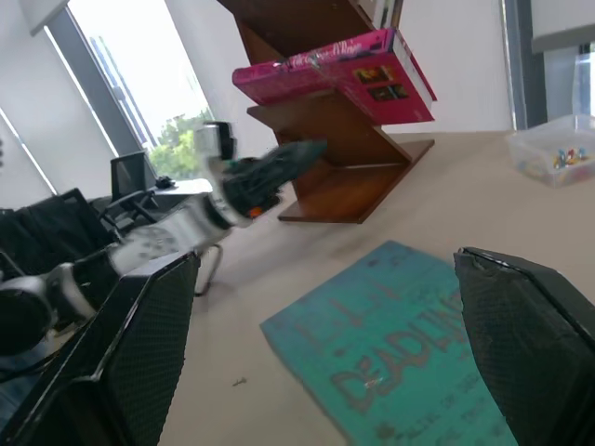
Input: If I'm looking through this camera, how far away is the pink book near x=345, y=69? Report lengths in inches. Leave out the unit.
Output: 16.4
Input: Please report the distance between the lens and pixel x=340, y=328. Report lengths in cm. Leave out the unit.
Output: 30.7
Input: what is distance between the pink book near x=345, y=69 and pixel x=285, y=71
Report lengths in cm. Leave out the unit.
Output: 7.8
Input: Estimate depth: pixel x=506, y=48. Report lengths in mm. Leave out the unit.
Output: 739
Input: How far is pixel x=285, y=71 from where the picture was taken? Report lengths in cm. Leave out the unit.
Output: 45.3
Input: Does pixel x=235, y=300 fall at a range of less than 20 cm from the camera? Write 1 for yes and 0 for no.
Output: 0
